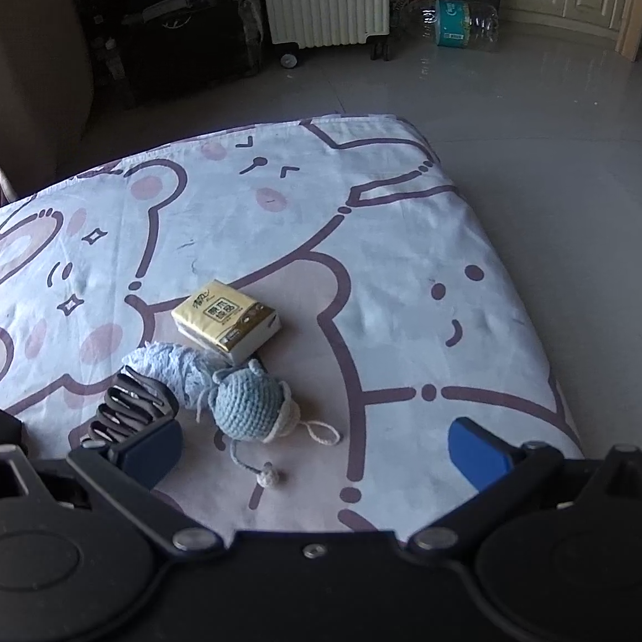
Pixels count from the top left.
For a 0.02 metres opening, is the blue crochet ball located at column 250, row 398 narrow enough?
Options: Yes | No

No

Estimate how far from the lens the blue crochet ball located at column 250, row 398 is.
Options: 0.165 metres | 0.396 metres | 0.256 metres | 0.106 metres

0.256 metres

